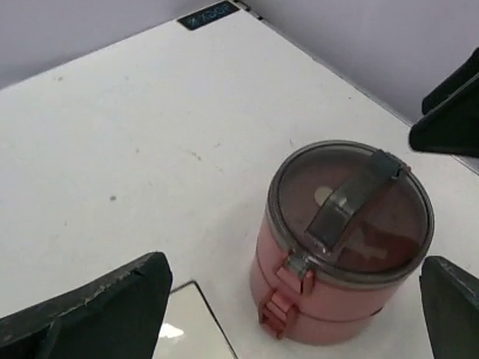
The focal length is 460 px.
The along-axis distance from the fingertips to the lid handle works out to 18.1 cm.
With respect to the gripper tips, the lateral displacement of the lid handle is 6.1 cm to the right.
